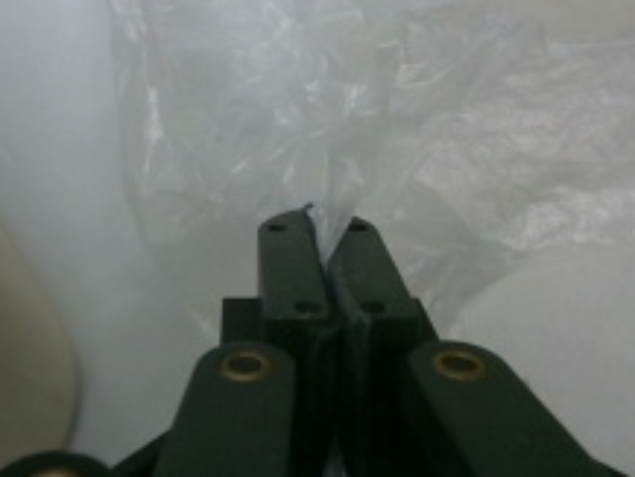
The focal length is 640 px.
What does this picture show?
A black gripper pinches a crumpled, clear plastic bag or sheet, with pale surfaces around it.
I want to know how far the bag seen at column 519, row 89 is from point column 59, row 285.
126 mm
Give me the range from the camera to point column 83, row 449.
135 mm
Let me know the depth of the bag seen at column 519, row 89.
165 mm
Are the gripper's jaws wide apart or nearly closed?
Nearly closed
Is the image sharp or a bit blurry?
A bit blurry
